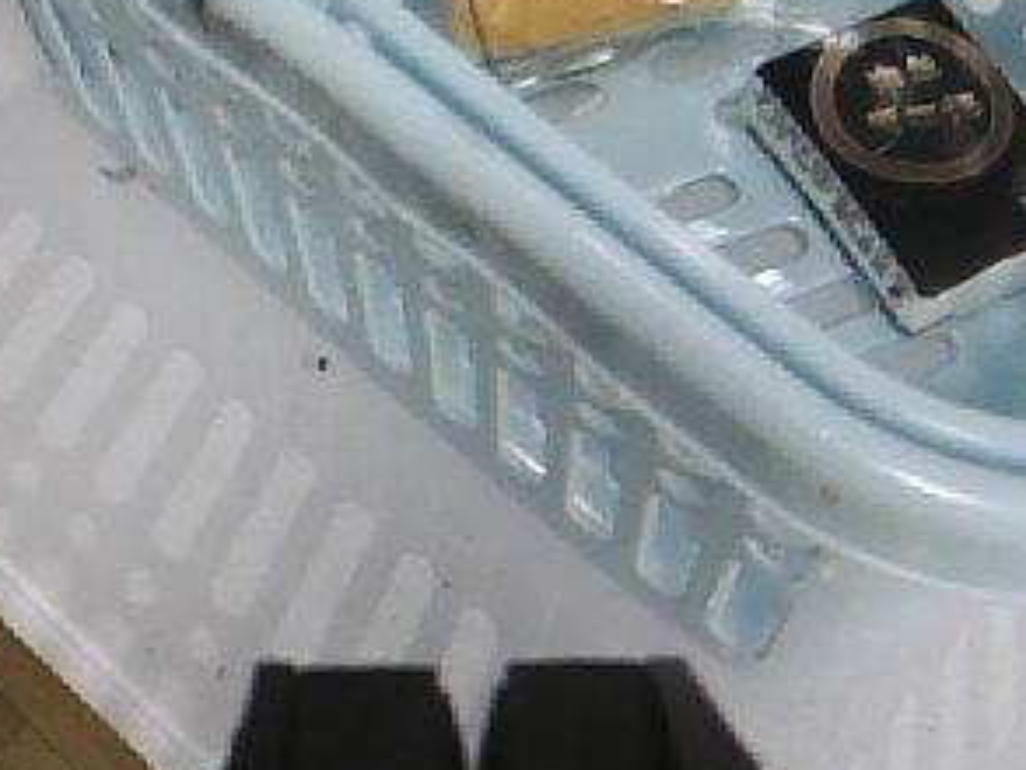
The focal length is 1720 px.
Prompt: To grasp the dark tissue pack at pixel (891, 120), what opening width is needed?
Response: 0.074 m

Prompt: If I'm looking through this camera, how far away is the dark tissue pack at pixel (891, 120)?
Response: 0.411 m

